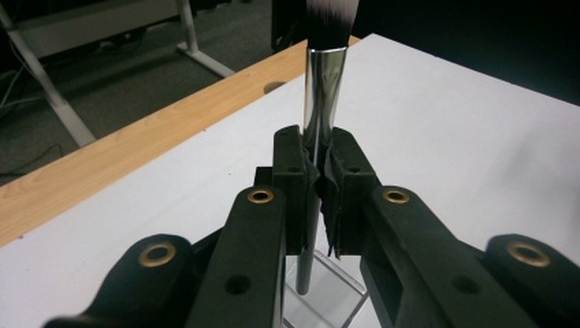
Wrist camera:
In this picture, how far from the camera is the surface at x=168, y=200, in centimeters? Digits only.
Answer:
29.4
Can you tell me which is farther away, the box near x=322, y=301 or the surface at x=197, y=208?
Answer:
surface at x=197, y=208
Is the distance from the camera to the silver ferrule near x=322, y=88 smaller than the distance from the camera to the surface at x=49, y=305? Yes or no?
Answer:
Yes.
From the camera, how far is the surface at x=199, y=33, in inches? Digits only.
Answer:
77.9
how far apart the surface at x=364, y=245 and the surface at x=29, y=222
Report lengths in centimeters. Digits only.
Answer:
34.7
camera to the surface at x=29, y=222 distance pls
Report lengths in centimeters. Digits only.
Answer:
29.1
